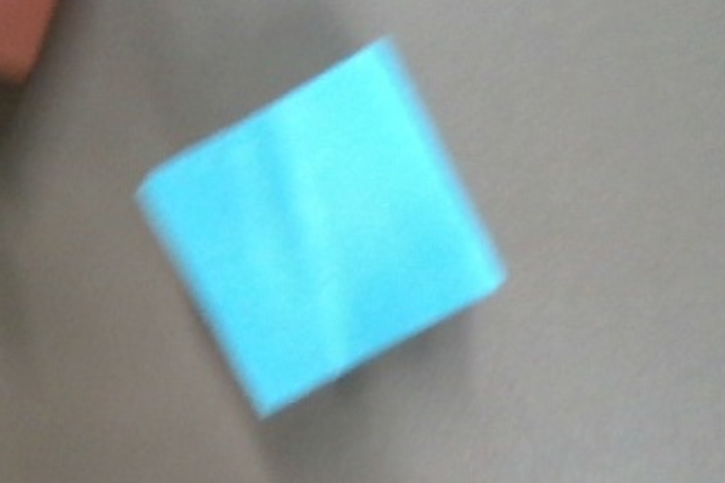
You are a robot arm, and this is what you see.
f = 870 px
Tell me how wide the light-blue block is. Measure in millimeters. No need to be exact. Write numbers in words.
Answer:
sixty-three millimetres
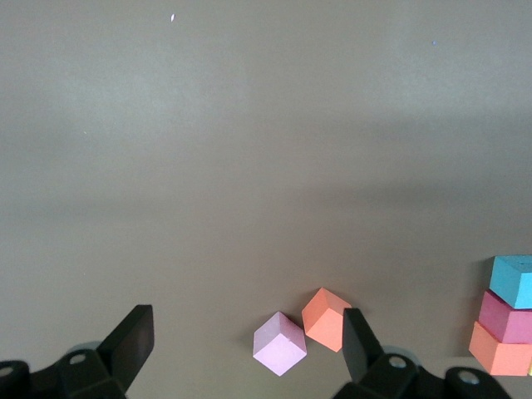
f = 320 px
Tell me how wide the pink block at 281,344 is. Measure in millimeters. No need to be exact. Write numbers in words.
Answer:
eighty-five millimetres
